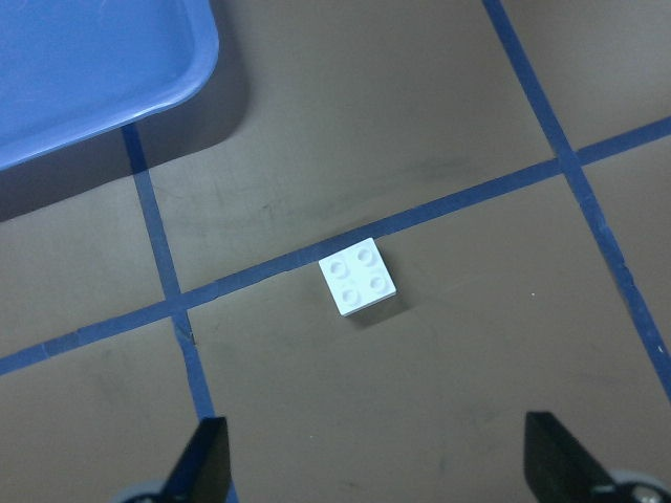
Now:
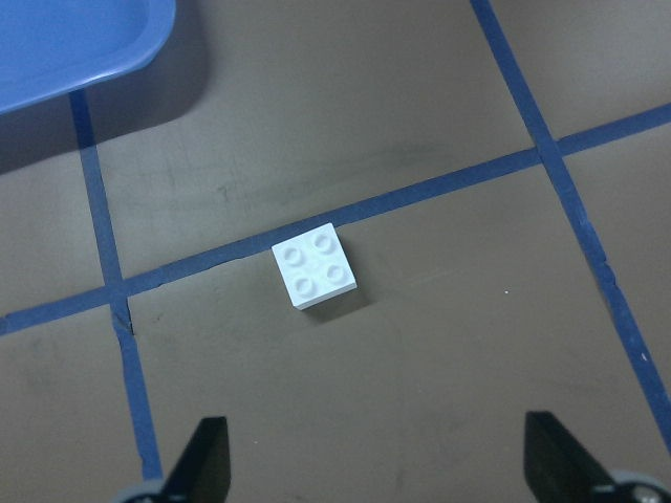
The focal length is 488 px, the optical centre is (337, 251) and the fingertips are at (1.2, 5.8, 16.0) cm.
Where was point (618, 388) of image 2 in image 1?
[637, 378]
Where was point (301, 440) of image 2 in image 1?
[352, 434]
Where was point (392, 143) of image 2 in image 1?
[422, 158]
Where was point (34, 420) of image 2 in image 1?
[110, 423]
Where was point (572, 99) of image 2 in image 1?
[589, 110]
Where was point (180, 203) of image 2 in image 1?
[230, 222]
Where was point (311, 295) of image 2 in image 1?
[357, 304]
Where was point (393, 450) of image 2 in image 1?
[435, 440]
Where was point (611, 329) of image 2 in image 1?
[630, 325]
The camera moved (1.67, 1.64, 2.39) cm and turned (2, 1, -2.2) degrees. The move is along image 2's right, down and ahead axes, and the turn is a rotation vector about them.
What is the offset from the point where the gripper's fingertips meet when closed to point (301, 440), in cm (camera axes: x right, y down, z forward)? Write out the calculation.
In image 1: (352, 434)
Lens distortion: small
Without the rotation = (352, 434) rotated by (-2, -1, 2.2) degrees = (336, 454)
Disparity in x = 336 - 301 = 35 px
Pixels from centre = 336 - 337 = -1 px
Depth = (focal length * move right - pixels from centre * move ahead) / disparity = (488 * 1.67 - (-1) * 2.39) / 35 = (814.96 - (-2.39)) / 35 = 817.35 / 35 = 23.4 cm
Right of the camera = (x - centre x) * depth / focal length = (301 - 337) * 23.4 / 488 = -1.7 cm
Down from the camera = (y - centre y) * depth / focal length = (440 - 251) * 23.4 / 488 = 9.1 cm
Offset = (right, down, depth) - fingertips = (-1.7, 9.1, 23.4) - (1.2, 5.8, 16.0) = (-2.9, 3.3, 7.4) cm
Would the fingertips close on that exact spot? no
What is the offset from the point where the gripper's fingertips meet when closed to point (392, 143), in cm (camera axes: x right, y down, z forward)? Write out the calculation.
In image 1: (422, 158)
Lens distortion: small
Without the rotation = (422, 158) rotated by (-2, -1, 2.2) degrees = (416, 179)
Disparity in y = 179 - 143 = 36 px
Pixels from centre = 179 - 251 = -72 px
Depth = (focal length * move down - pixels from centre * move ahead) / disparity = (488 * 1.64 - (-72) * 2.39) / 36 = (800.32 - (-172.08)) / 36 = 972.4 / 36 = 27.0 cm
Right of the camera = (x - centre x) * depth / focal length = (392 - 337) * 27.0 / 488 = 3.0 cm
Down from the camera = (y - centre y) * depth / focal length = (143 - 251) * 27.0 / 488 = -6.0 cm
Offset = (right, down, depth) - fingertips = (3.0, -6.0, 27.0) - (1.2, 5.8, 16.0) = (1.8, -11.8, 11.0) cm
Would the fingertips close on that exact spot? no
